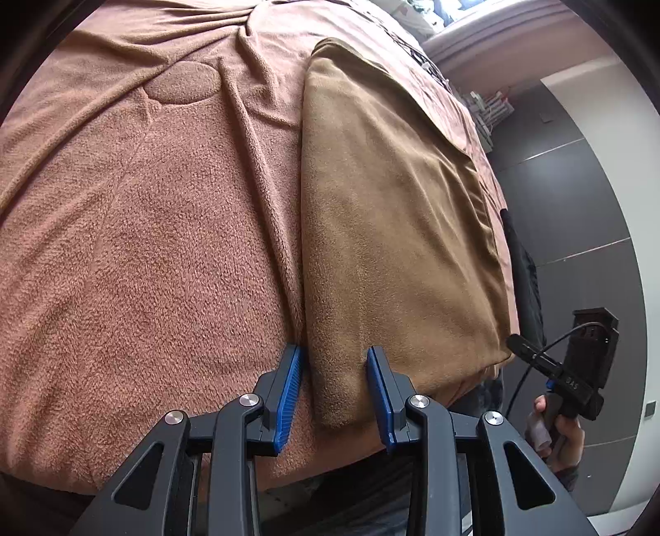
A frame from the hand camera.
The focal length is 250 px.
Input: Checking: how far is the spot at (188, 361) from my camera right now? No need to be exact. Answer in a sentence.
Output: It's 8 cm away.
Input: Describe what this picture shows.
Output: A gripper with blue-tipped jaws is over a brown piece of fabric lying on a larger pinkish fleece, while a hand holds a black device at the right.
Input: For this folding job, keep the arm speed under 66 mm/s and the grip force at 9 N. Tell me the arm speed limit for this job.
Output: The arm speed must stay under 66 mm/s.
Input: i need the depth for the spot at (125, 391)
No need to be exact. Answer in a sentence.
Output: I'd say 6 cm.
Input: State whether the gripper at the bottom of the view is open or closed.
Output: The gripper is open, with a gap between its jaws.
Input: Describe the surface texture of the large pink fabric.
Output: soft, fuzzy fleece
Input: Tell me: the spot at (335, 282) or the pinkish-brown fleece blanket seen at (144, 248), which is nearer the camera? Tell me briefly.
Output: the pinkish-brown fleece blanket seen at (144, 248)
